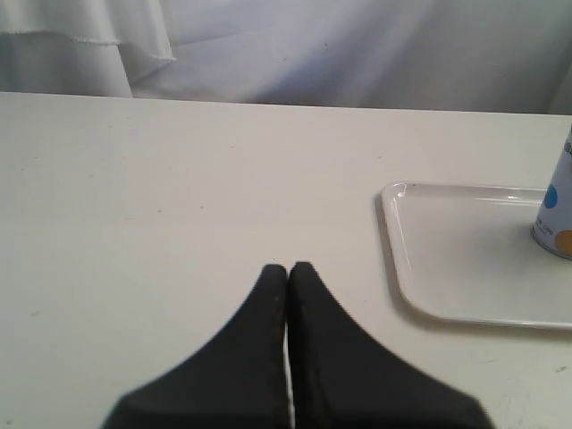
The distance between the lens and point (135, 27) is 32.3 inches.
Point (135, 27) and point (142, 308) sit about 25.2 inches from each other.
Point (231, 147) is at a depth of 22.4 inches.
